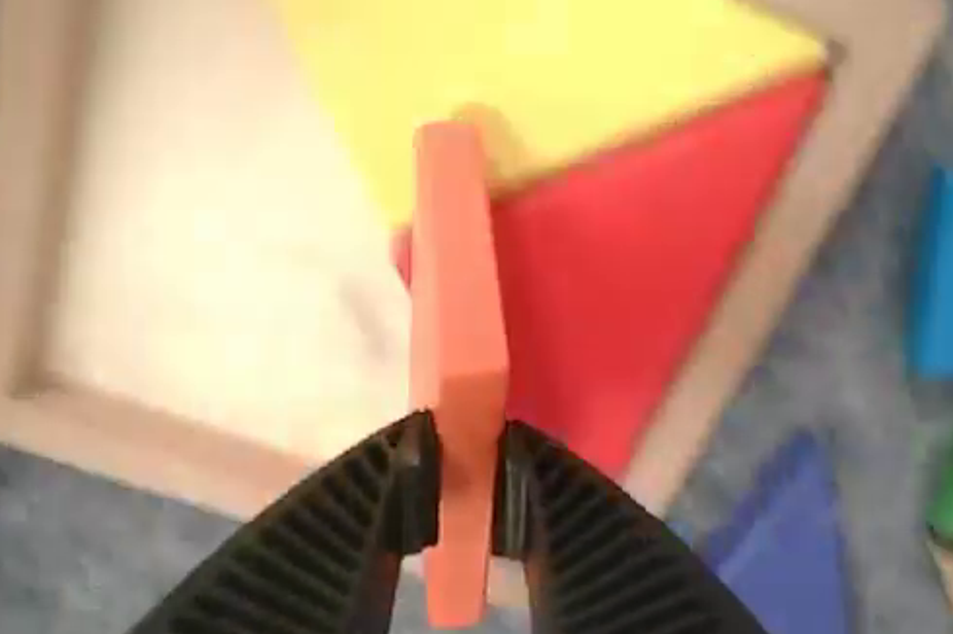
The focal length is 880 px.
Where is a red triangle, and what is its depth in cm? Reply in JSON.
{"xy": [642, 267], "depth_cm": 13.2}
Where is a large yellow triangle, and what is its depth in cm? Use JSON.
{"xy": [489, 12], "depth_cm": 11.9}
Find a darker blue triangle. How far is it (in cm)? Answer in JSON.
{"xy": [788, 547], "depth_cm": 16.0}
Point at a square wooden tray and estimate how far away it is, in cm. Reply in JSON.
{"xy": [856, 168], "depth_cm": 12.7}
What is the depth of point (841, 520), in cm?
16.7
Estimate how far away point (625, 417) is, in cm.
14.4
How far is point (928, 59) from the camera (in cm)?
12.9
